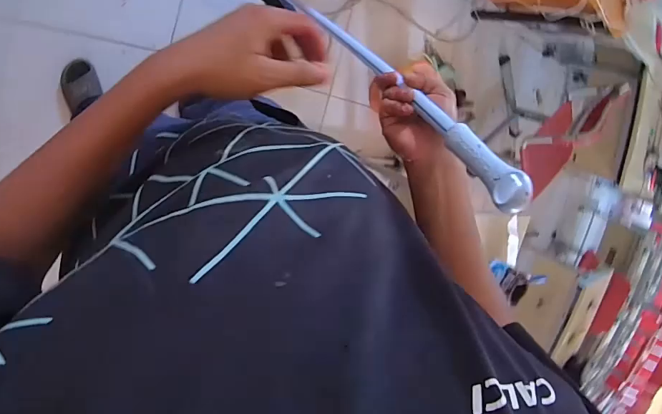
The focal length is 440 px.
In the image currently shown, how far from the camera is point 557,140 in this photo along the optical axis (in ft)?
4.970

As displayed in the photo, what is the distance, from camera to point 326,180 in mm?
306

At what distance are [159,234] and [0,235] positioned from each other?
0.131 m

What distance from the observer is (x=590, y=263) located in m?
2.673

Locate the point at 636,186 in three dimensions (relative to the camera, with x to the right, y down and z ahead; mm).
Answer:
(1814, -49, 2124)

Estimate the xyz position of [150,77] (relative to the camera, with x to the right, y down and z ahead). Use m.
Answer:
(-0.128, -0.092, 0.286)

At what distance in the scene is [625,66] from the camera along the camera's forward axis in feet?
6.790

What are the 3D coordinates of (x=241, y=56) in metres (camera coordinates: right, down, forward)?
(-0.065, -0.111, 0.306)

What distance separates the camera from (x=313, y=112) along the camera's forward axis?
156.4 cm

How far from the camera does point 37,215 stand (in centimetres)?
25.4

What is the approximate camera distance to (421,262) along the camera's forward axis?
0.914ft

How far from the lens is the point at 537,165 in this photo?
5.151 feet

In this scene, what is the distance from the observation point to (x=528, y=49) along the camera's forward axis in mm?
2109
